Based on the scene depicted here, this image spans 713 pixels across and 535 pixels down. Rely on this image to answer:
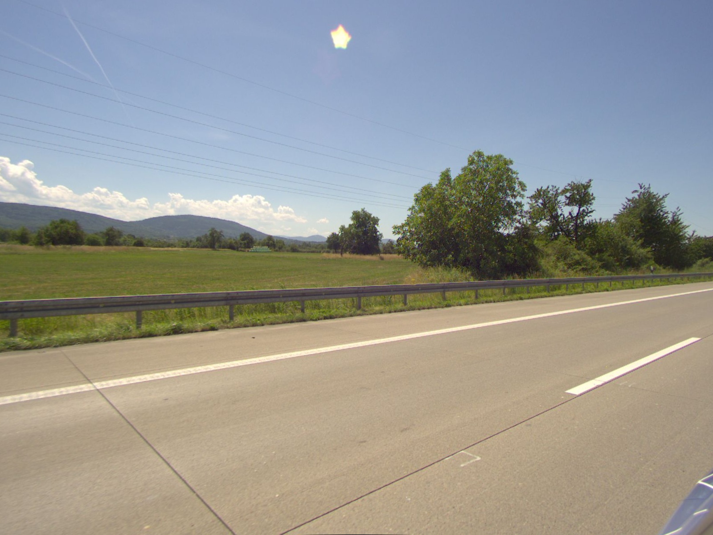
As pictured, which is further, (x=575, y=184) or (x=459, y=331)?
(x=575, y=184)

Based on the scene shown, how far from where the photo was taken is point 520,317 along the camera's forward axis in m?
11.7

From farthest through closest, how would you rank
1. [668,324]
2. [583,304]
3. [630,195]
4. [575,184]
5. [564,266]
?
[630,195] > [575,184] > [564,266] > [583,304] > [668,324]

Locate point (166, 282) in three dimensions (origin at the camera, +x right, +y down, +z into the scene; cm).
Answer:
(-1379, 108, 3222)

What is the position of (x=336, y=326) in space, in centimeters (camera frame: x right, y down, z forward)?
(-45, 126, 987)

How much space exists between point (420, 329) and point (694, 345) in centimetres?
493

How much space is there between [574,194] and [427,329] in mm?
45607

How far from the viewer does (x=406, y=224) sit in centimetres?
3847

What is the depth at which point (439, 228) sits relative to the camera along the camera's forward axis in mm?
34640

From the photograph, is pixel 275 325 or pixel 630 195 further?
pixel 630 195

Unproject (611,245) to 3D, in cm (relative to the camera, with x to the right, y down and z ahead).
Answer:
(2903, -239, 5020)

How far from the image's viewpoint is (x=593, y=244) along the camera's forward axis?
167 feet

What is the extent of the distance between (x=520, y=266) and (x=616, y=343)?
28.9 meters

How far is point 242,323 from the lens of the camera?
9914 mm

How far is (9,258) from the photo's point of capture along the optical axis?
56.2 metres

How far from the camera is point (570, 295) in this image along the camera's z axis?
18969 mm

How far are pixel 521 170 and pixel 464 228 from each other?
7.76 meters

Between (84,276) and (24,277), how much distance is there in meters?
3.90

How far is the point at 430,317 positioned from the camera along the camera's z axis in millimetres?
11640

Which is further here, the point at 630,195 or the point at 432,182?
the point at 630,195

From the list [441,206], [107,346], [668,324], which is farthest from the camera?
[441,206]

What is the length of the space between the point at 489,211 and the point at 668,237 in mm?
45239

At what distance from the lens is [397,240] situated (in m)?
38.4
